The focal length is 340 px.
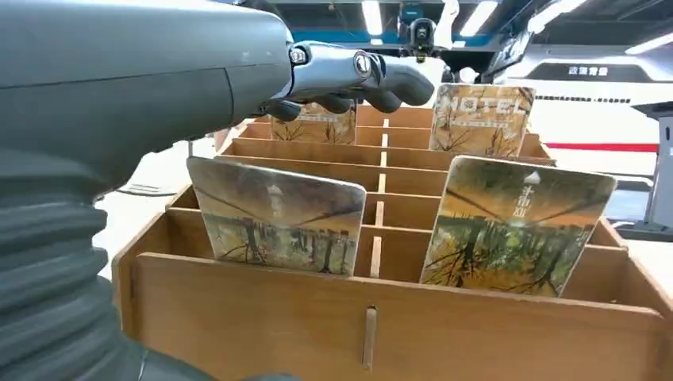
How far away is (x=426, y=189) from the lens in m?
0.19

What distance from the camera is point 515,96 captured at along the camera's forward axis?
0.19m

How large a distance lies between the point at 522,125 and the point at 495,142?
0.02 meters

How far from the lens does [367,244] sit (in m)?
0.15

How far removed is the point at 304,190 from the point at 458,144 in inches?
5.44

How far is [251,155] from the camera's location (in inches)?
8.67

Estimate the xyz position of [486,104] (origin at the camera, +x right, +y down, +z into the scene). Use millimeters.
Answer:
(84, -51, 198)

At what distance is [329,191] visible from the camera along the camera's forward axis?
0.334 ft

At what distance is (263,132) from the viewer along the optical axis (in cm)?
23.9

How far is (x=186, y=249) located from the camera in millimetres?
163

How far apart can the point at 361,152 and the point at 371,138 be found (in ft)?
0.08

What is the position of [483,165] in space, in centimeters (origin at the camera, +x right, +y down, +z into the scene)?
(4.8, -0.9, 11.5)

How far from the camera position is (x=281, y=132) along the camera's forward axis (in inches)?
8.73

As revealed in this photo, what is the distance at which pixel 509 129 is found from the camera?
0.659 ft

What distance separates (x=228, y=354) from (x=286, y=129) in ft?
0.44

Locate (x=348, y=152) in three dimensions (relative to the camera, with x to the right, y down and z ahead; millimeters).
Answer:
(4, -25, 212)
